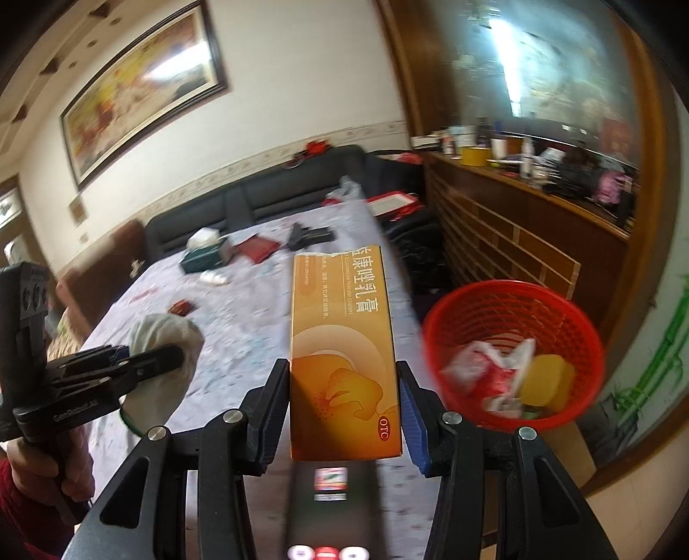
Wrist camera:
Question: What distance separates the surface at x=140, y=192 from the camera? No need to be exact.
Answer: The camera is 167 cm from the surface at x=140, y=192.

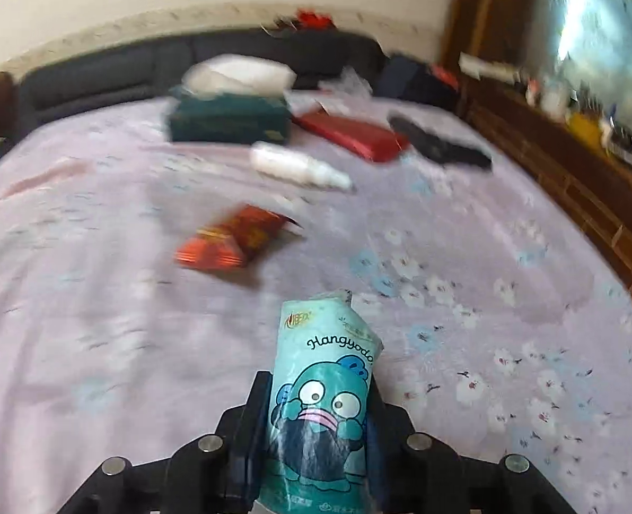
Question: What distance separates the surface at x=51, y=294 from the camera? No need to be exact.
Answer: The camera is 18 cm from the surface at x=51, y=294.

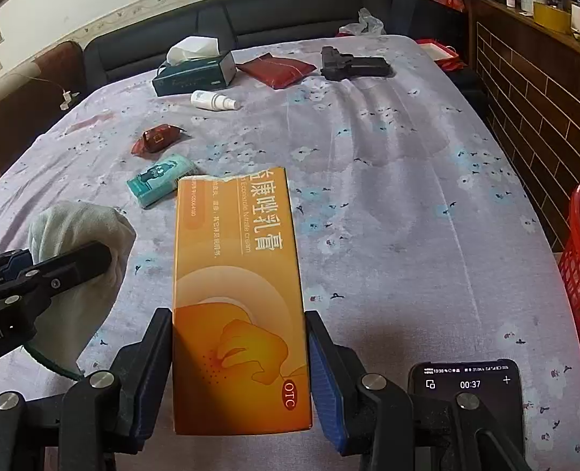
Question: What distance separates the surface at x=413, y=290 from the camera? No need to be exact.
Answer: The camera is 22 cm from the surface at x=413, y=290.

